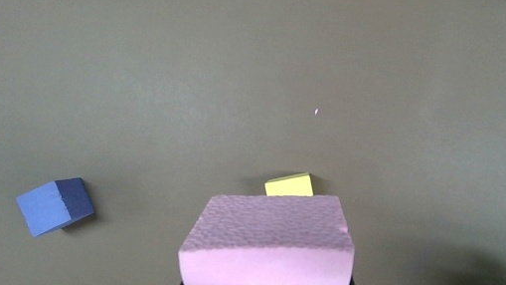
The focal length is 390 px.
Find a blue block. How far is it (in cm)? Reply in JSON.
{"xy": [58, 203], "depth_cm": 51.9}
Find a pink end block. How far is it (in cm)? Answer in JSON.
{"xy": [265, 261], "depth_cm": 13.1}
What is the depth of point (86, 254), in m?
0.578
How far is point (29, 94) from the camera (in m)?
0.579
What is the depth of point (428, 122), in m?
0.567
